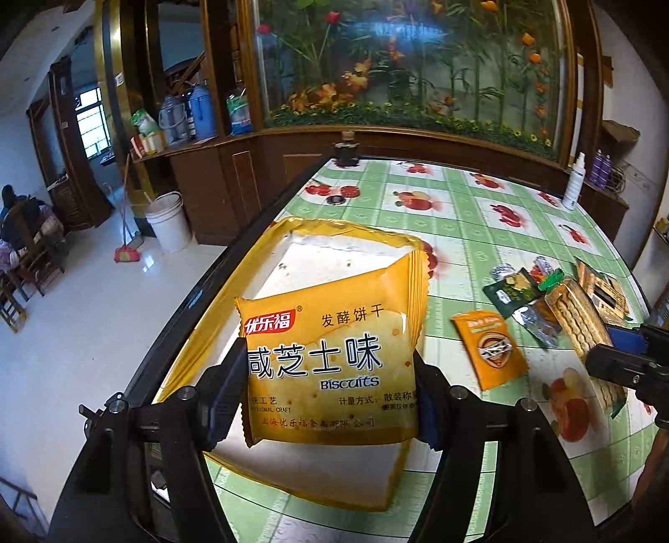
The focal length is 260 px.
How far from the camera would you say the point at (x=197, y=229) is? -> About 167.7 cm
What depth does the camera see the point at (x=196, y=78) at? -> About 123.8 cm
does the camera sit more than 15 cm from the point at (x=514, y=381)
Yes or no? -> Yes
What is the range offset of the point at (x=438, y=349) behind the point at (x=418, y=388)? -> About 14.9 cm
Identify whichever of the point at (x=282, y=381) and the point at (x=213, y=107) lies farther from the camera. -> The point at (x=213, y=107)
The point at (x=438, y=349) to the point at (x=514, y=381), how far? -> About 9.3 cm
